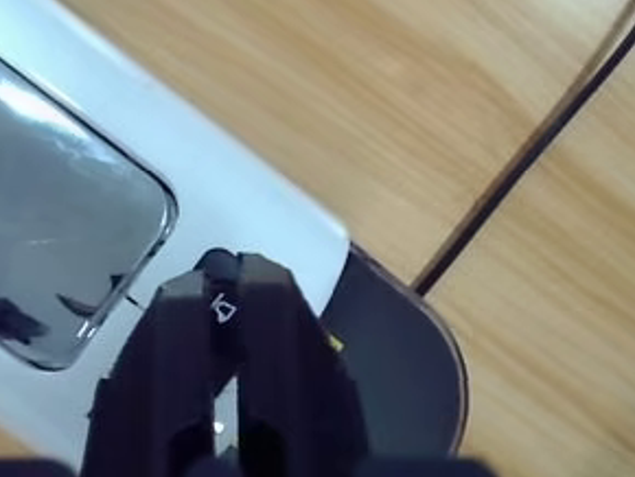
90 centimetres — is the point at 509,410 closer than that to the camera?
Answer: Yes.
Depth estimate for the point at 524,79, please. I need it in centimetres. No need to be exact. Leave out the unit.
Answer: 41
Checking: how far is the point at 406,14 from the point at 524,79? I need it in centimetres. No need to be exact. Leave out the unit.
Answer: 8
